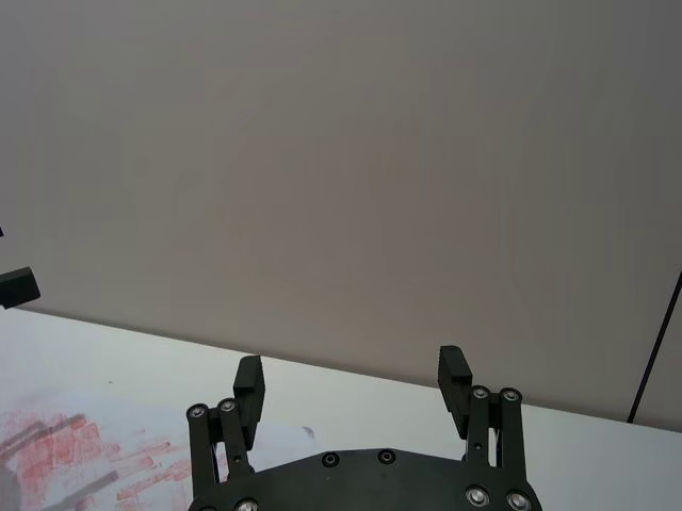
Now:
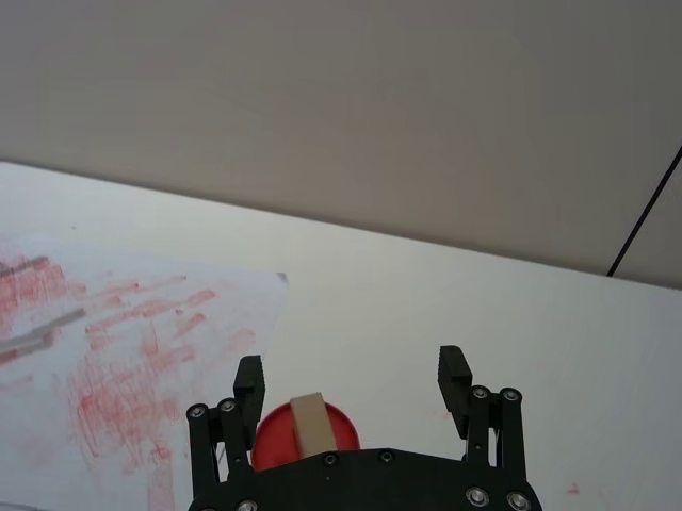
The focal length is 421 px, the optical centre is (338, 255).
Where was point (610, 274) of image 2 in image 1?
[629, 420]
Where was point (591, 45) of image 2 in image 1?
[572, 223]
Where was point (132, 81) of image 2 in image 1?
[176, 249]
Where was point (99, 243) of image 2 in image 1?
[133, 398]
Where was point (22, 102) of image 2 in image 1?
[77, 265]
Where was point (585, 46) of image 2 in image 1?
[567, 224]
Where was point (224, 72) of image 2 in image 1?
[257, 243]
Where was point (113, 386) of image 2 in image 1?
out of view
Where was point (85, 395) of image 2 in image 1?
out of view
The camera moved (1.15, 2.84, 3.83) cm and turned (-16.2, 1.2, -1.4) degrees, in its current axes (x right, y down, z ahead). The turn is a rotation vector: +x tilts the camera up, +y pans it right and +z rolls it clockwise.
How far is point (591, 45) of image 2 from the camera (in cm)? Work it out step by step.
Same point in image 1: (572, 223)
Lens distortion: small
With the camera's turn undone = (572, 223) rotated by (16.2, -1.2, 1.4) degrees = (577, 105)
Shift in y = 105 - 45 = 60 px
Pixels from centre = 105 - 255 = -150 px
Depth = (focal length × move down - pixels from centre × move ahead) / shift = (421 × 2.84 - (-150) × 3.83) / 60 = (1195.64 - (-574.5)) / 60 = 1770.14 / 60 = 29.5 cm
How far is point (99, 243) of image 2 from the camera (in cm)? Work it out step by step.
Same point in image 1: (133, 398)
Lens distortion: small
With the camera's turn undone = (133, 398) rotated by (16.2, -1.2, 1.4) degrees = (131, 270)
Shift in x = 131 - 99 = 32 px
Pixels from centre = 131 - 338 = -207 px
Depth = (focal length × move right - pixels from centre × move ahead) / shift = (421 × 1.15 - (-207) × 3.83) / 32 = (484.15 - (-792.81)) / 32 = 1276.96 / 32 = 39.9 cm
